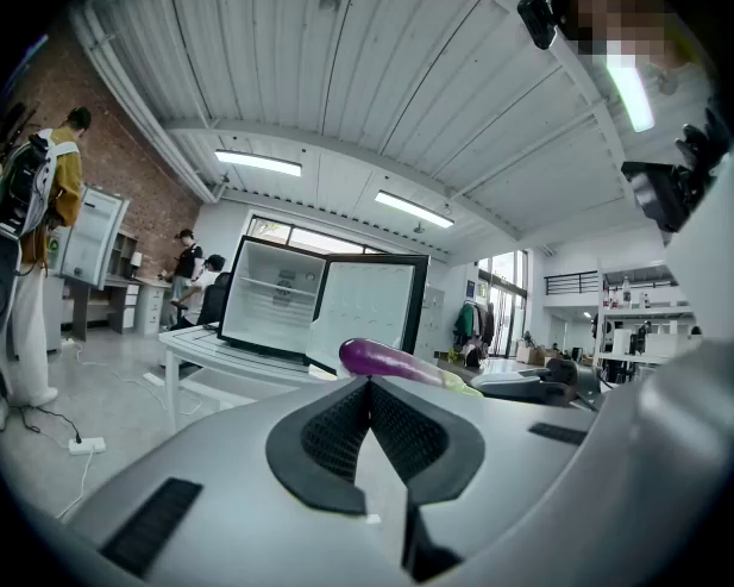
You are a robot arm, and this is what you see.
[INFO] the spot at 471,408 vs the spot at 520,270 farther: spot at 520,270
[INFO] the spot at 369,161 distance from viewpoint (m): 1.82
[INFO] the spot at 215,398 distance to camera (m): 0.58
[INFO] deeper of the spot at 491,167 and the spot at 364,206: spot at 364,206
